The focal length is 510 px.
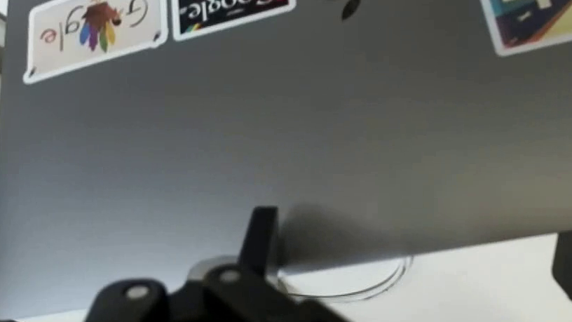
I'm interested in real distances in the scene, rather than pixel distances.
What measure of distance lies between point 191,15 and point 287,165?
77mm

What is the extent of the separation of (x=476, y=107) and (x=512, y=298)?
1.214ft

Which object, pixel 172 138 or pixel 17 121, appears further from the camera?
pixel 17 121

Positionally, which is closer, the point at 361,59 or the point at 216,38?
the point at 361,59

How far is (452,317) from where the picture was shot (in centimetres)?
49.2

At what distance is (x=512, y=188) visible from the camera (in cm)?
15.4

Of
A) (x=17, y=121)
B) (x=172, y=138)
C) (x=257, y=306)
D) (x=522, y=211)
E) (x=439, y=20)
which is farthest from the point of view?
(x=17, y=121)

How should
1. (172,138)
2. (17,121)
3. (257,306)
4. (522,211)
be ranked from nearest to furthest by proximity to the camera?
(257,306) → (522,211) → (172,138) → (17,121)

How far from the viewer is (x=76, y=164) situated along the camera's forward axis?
0.207 m

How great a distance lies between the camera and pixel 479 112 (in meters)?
0.163

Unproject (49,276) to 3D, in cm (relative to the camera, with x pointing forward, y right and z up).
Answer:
(19.6, -8.7, -4.3)

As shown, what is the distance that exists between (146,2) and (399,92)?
0.113 meters

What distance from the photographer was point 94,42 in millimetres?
221

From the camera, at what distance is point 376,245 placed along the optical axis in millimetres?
163

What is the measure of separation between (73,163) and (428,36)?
143 mm

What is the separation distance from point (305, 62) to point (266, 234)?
7.7 cm

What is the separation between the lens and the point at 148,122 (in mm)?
202

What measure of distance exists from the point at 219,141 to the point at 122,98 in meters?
0.048

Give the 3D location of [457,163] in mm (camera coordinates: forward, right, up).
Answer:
(161, 55, -1)

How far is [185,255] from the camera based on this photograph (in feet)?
0.597

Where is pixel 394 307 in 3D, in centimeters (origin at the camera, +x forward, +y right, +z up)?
(48.9, 10.5, -14.2)

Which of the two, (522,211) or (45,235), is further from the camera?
(45,235)

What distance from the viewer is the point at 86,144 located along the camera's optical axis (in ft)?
0.681
